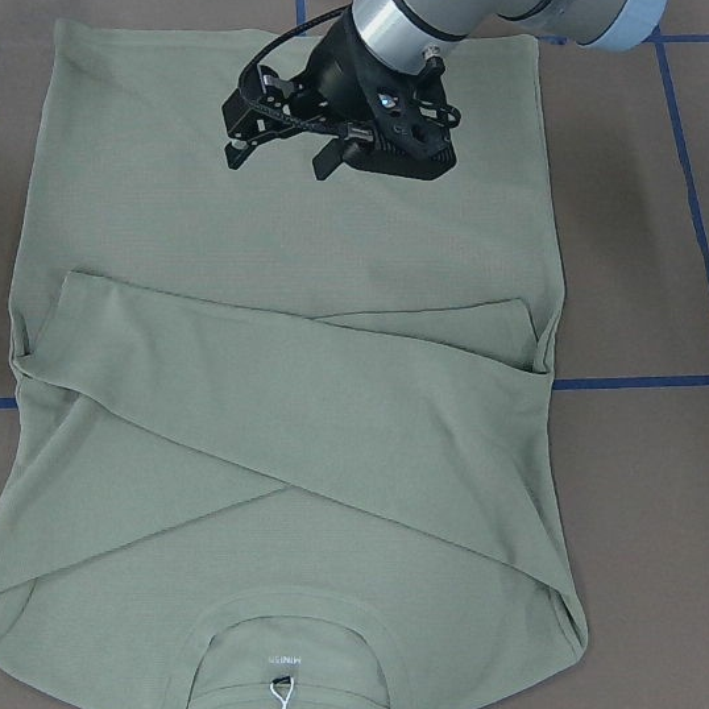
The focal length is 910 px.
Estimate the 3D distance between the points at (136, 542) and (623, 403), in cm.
45.3
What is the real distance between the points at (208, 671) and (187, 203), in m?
0.432
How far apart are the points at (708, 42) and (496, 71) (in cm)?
24.7
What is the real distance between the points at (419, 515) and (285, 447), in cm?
13.2
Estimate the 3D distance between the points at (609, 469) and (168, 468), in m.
0.392
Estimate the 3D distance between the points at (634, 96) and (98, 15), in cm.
59.7
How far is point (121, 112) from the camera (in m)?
0.949
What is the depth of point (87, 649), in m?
0.731
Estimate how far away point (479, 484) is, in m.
0.804
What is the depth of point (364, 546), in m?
0.777
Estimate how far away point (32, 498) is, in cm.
77.0
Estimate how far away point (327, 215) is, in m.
0.913
